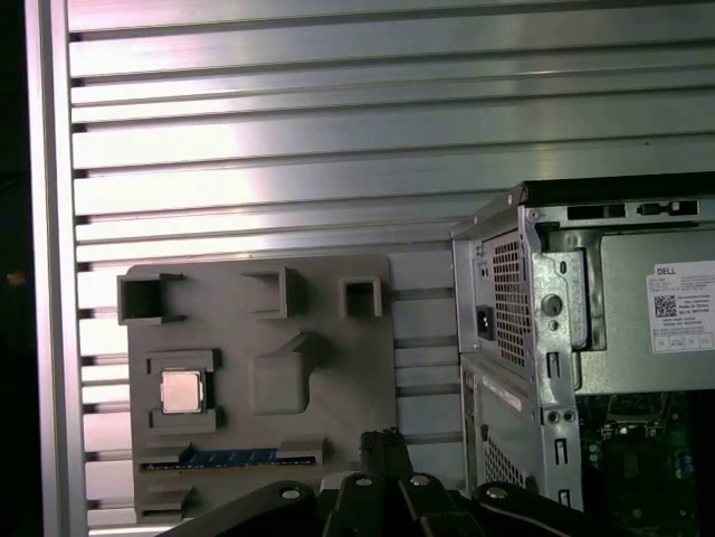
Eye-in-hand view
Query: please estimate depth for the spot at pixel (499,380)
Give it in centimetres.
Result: about 26.0 centimetres
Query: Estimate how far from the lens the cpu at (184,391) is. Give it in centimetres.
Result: about 35.0 centimetres
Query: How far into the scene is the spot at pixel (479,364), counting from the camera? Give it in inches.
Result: about 12.3 inches
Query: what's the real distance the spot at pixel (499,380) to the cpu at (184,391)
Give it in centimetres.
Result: about 24.1 centimetres
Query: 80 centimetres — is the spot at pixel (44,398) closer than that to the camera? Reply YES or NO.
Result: YES
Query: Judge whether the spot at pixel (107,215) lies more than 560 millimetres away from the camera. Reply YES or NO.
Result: NO
